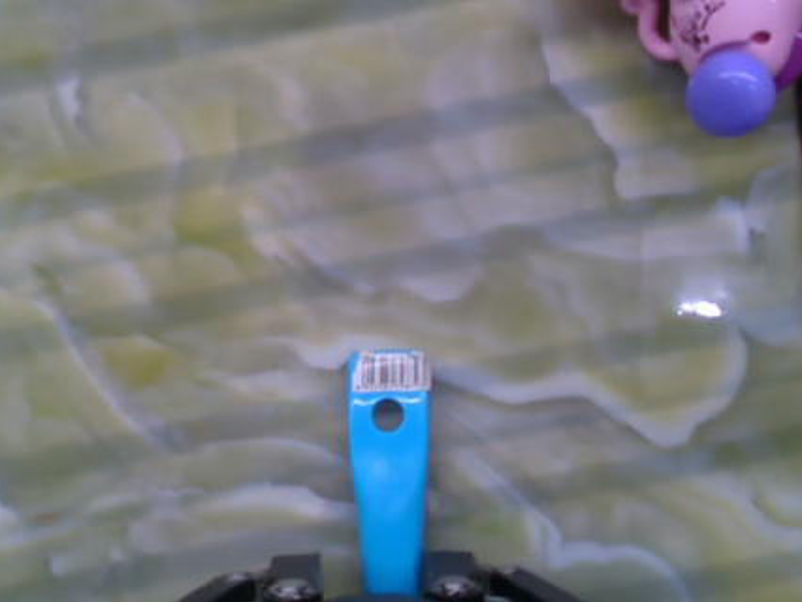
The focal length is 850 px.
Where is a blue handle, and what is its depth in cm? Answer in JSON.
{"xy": [390, 373], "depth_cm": 25.6}
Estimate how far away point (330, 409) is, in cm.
26.9
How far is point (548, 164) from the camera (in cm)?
26.4
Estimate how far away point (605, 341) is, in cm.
26.8
